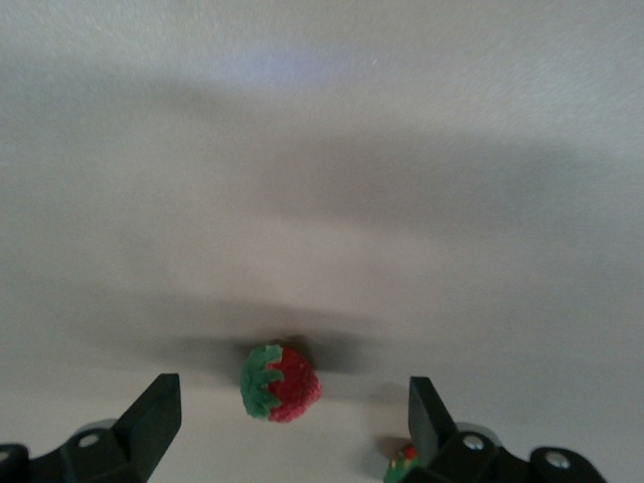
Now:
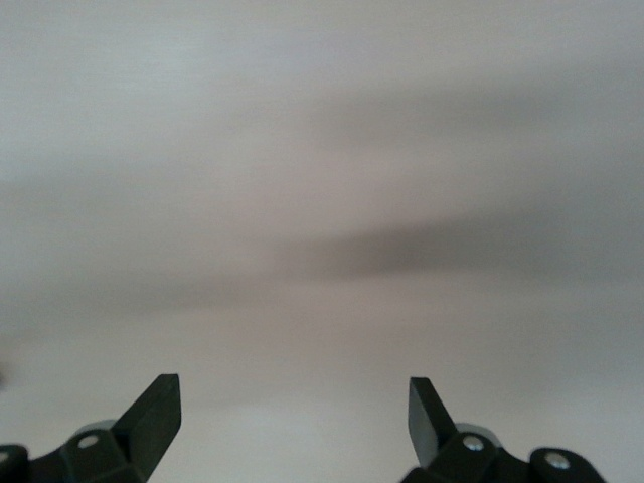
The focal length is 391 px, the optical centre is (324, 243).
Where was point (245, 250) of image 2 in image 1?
out of view
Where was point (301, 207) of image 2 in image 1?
out of view
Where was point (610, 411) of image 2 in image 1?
out of view
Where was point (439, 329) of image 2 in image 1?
out of view
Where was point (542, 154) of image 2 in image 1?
[108, 148]
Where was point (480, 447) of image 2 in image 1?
on the gripper
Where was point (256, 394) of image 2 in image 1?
out of view
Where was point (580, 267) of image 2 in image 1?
[188, 356]
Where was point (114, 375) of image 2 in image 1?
out of view
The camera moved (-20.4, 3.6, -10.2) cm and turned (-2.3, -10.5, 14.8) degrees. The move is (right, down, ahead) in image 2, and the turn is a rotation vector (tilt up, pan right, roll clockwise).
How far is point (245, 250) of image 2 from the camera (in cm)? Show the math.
Match in image 1: out of view, so can't triangulate
Depth ≈ 29.5 cm
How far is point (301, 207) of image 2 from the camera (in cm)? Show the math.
Match in image 1: out of view, so can't triangulate
Depth ≈ 27.9 cm
